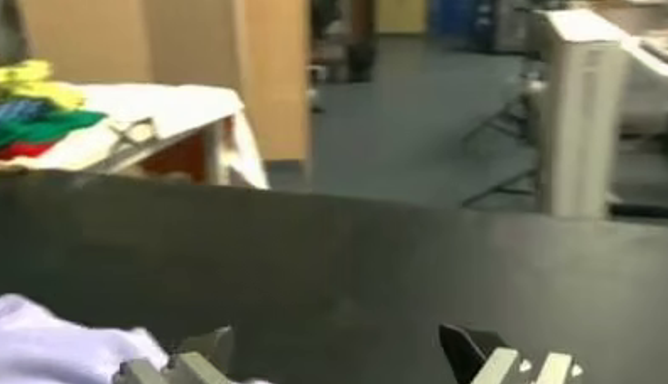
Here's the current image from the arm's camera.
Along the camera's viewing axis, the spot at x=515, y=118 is 3.63m out.
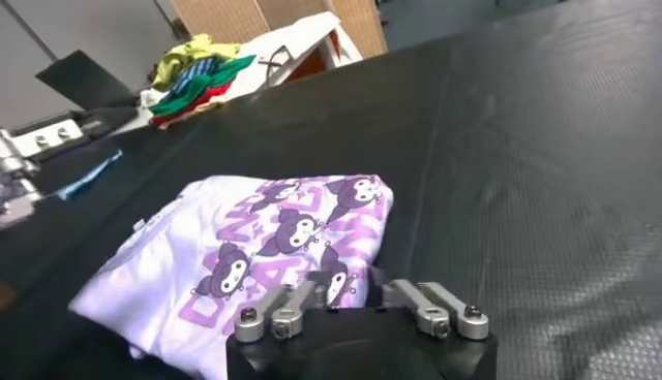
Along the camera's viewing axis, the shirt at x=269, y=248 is 0.26m out.
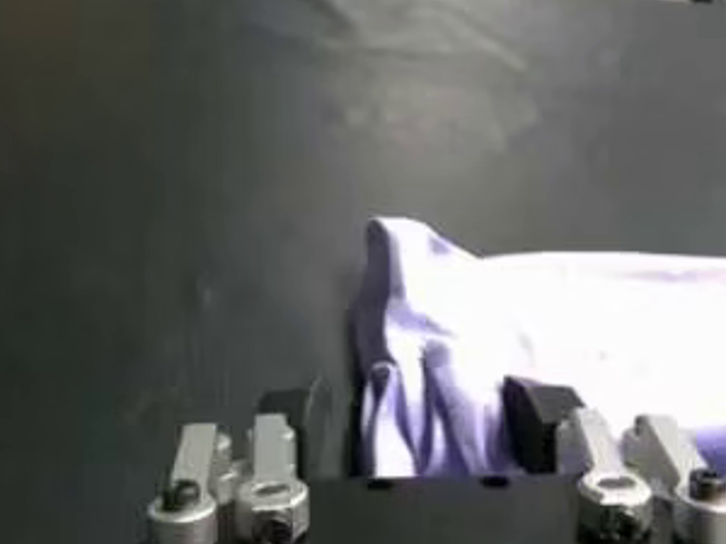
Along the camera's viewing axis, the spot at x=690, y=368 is 0.27m out.
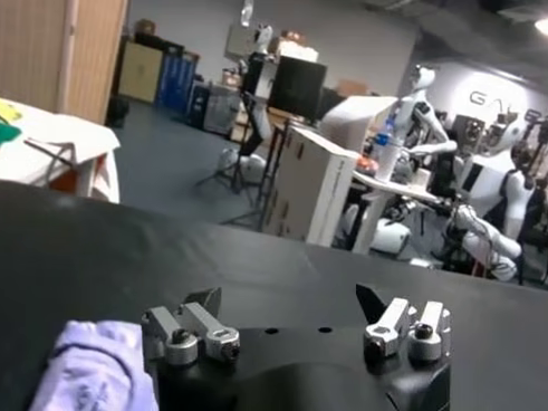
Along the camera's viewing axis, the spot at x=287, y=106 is 2.32m out.
